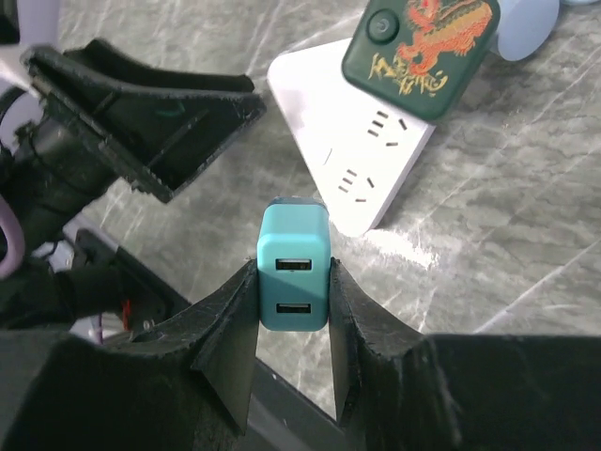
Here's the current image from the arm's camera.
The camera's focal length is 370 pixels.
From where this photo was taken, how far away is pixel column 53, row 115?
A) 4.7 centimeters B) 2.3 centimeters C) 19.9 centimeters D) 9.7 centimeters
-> C) 19.9 centimeters
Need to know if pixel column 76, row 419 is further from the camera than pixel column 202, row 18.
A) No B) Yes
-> A) No
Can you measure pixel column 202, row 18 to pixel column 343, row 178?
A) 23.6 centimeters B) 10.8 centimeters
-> A) 23.6 centimeters
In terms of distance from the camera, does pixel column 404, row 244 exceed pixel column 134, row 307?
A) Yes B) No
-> B) No
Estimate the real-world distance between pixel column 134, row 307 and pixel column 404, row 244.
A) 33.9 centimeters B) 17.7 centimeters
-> A) 33.9 centimeters
